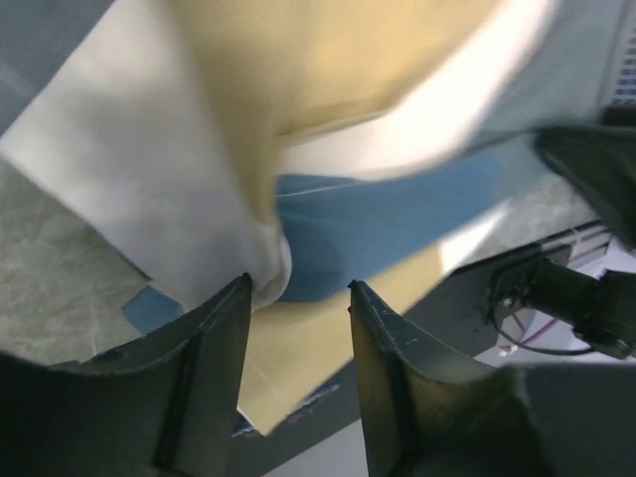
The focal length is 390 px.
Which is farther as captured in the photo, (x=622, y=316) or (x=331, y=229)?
(x=622, y=316)

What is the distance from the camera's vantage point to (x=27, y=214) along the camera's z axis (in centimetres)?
16.2

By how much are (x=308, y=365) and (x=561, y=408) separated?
0.180 m

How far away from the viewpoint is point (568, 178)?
8.30 inches

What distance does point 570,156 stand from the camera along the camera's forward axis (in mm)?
205

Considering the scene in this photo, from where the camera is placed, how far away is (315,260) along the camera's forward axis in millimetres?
166

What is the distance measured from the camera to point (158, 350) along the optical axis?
80 mm

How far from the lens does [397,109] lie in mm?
151

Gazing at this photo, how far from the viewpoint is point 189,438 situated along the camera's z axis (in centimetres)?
7.9

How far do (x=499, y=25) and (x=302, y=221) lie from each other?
0.395 feet

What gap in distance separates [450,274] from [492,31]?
0.256 meters

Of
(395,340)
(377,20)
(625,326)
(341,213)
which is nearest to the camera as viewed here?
(395,340)

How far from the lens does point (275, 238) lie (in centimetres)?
14.5

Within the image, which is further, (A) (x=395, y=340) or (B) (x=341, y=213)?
(B) (x=341, y=213)

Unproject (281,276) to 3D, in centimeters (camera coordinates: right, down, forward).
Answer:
(-1.4, 1.4, 15.2)

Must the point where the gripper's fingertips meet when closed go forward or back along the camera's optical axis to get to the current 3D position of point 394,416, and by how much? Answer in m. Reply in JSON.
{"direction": "back", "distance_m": 0.083}

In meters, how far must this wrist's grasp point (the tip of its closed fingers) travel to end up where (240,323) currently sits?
0.030

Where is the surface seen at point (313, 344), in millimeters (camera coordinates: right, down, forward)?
(-2, 52, 196)

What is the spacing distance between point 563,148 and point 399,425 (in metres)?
0.202

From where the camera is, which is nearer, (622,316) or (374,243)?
(374,243)

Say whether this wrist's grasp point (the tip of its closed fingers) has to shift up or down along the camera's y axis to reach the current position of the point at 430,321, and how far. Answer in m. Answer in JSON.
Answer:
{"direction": "down", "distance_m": 0.061}

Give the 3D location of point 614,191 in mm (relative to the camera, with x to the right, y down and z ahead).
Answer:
(157, -26, 202)

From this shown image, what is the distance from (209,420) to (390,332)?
0.048 m

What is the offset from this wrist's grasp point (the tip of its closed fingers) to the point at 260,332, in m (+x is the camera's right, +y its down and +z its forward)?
(-0.019, 0.024, 0.027)

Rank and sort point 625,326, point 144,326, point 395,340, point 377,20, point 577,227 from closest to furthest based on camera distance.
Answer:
point 395,340 < point 377,20 < point 144,326 < point 625,326 < point 577,227

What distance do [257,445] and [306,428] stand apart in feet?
0.149

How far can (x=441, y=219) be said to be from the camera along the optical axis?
0.186m
